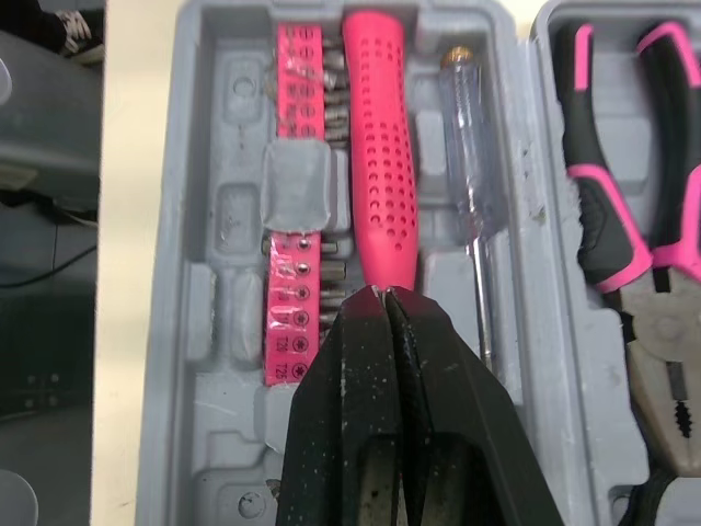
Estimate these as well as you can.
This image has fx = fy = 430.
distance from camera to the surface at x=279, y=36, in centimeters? About 15.7 centimeters from the camera.
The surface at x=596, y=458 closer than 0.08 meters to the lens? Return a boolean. false
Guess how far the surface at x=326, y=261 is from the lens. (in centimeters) It's about 14.1 centimeters away.
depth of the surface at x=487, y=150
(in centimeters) 15.0 centimeters, roughly.
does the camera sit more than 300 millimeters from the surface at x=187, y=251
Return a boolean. false
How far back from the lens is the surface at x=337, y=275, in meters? Somewhere near 0.138 meters.
